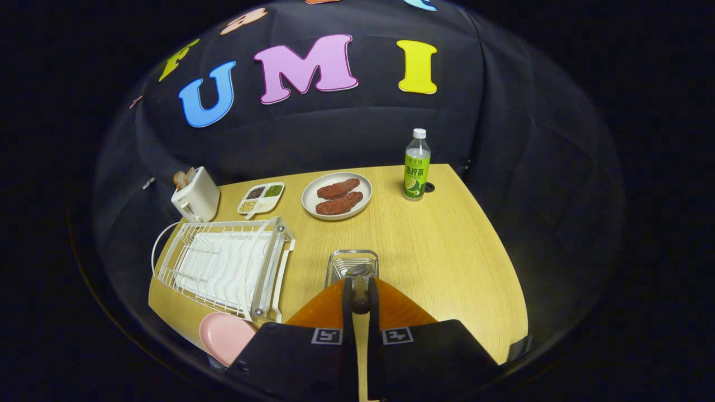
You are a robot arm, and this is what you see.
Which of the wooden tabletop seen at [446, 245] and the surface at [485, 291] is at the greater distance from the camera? the wooden tabletop seen at [446, 245]
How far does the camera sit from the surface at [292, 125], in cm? 56.2 centimeters
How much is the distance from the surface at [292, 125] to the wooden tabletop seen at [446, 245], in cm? 64.1 centimeters
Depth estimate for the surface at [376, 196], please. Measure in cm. 49.6 centimeters
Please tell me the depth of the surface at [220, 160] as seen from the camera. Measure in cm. 58.9 centimeters
